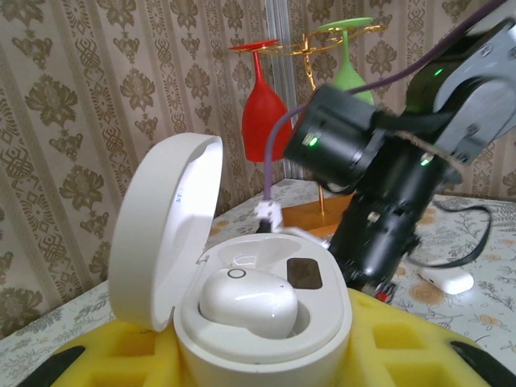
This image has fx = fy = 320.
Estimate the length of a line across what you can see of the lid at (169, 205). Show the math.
True span ~ 4.1 cm
Endpoints: (133, 323), (192, 133)
Span in the image = sqrt((192 - 133)**2 + (323 - 133)**2) = 199 px
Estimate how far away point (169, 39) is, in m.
0.594
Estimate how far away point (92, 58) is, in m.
0.492
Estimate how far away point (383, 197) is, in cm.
23.8
